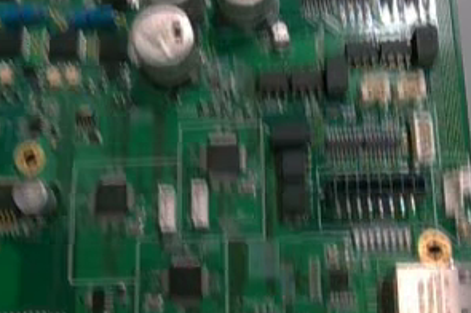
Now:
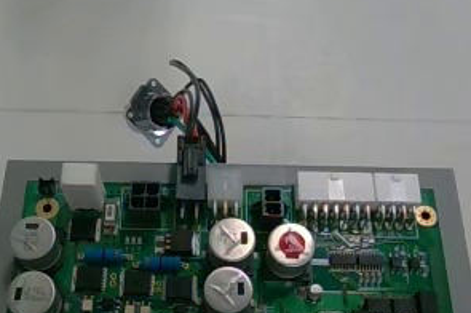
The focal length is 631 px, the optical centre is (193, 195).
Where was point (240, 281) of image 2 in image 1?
[176, 25]
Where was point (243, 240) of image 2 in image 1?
out of view
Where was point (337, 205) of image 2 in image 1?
out of view
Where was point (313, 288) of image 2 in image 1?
[279, 35]
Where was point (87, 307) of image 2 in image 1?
[6, 76]
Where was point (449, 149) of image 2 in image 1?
out of view
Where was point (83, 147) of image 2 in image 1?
out of view
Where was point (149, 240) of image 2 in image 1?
out of view
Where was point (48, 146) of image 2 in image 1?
out of view
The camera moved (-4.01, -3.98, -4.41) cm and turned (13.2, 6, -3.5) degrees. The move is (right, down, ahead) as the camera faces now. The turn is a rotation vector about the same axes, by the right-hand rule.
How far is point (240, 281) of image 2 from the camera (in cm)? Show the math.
Match in image 1: (176, 25)
Lens distortion: small
Without the rotation = (176, 25) rotated by (-13.2, -6, 3.5) degrees = (117, 171)
Shift in x = 117 - 240 = -123 px
Pixels from centre = 117 - 193 = -76 px
Depth = (focal length * move right - pixels from centre * move ahead) / shift = (631 * (-4.01) - (-76) * (-4.41)) / (-123) = (-2530.31 - 335.16) / (-123) = -2865.47 / (-123) = 23.3 cm
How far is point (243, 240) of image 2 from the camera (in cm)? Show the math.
Match in image 1: out of view, so can't triangulate
Depth: about 24.0 cm
